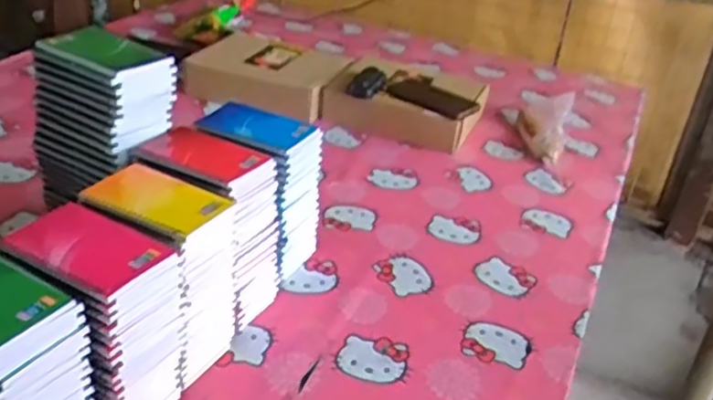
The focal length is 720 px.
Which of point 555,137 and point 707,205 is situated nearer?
point 555,137

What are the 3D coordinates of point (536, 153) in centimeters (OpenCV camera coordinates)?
(33.6, -8.6, 134.5)

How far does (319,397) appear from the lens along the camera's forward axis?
0.771 m

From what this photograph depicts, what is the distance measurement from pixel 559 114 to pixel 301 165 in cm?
76.1

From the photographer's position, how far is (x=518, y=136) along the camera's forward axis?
1.456 m

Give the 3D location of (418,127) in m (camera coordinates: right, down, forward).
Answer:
(0.114, -0.135, 1.330)

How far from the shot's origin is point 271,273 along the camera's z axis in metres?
0.889

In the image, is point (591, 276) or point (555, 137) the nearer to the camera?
point (591, 276)

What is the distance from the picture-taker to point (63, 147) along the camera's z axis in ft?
2.749

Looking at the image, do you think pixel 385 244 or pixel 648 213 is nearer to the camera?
pixel 385 244

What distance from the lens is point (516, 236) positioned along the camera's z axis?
1100 mm

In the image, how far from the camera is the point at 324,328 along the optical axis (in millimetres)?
878

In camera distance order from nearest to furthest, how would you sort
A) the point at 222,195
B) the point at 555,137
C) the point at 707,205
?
1. the point at 222,195
2. the point at 555,137
3. the point at 707,205

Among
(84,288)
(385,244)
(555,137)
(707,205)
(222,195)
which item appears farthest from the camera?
(707,205)

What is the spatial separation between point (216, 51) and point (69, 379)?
1014 mm

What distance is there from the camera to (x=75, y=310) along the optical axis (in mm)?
573

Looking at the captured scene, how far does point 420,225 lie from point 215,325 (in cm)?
41.8

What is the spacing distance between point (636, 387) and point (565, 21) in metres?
1.166

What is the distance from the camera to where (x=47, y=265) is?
23.68 inches

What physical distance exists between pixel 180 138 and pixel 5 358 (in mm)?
390

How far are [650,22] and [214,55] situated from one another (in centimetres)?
102.1

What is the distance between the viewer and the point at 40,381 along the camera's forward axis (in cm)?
56.8

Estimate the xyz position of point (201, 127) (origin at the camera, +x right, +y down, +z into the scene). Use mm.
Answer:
(-188, -88, 870)
